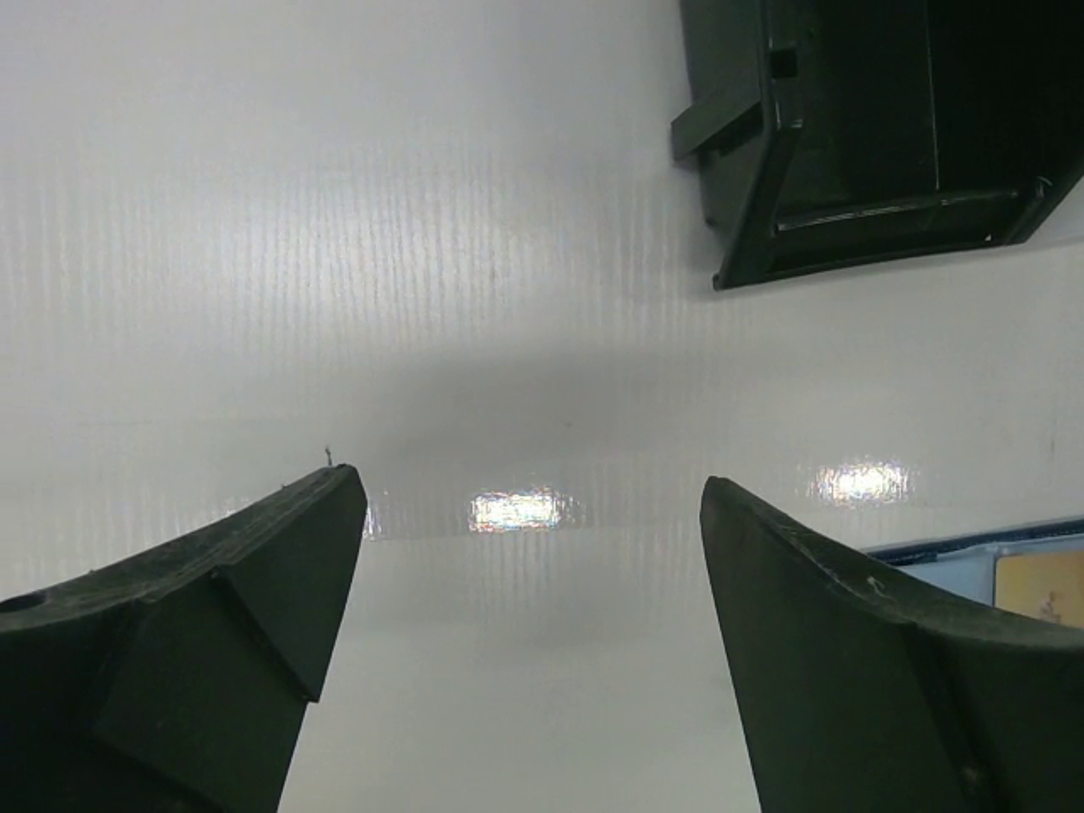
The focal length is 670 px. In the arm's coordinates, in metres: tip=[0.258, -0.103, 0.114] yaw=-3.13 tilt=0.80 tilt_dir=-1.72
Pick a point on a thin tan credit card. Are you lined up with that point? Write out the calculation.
Thin tan credit card: at (1040, 585)
Spot straight below the gripper: (494, 424)
Error right in the picture: about 0.237 m
Error up in the picture: about -0.074 m
Picture right, in the arm's axes = (cos(yaw), sin(yaw)) = (cos(-3.13), sin(-3.13)) = (-1.000, -0.012)
Picture up, in the arm's axes = (-sin(yaw), cos(yaw)) = (0.012, -1.000)
Move = error right * picture right + error up * picture up = 0.237 * (-1.000, -0.012) + (-0.074) * (0.012, -1.000) = (-0.238, 0.071) m
Goal = tip + move = (0.258, -0.103) + (-0.238, 0.071) = (0.020, -0.032) m
Length of the move = sqrt((-0.238)^2 + 0.071^2) = 0.248 m
Lined up (within 0.02 m)? 0.248 >= 0.02, so no
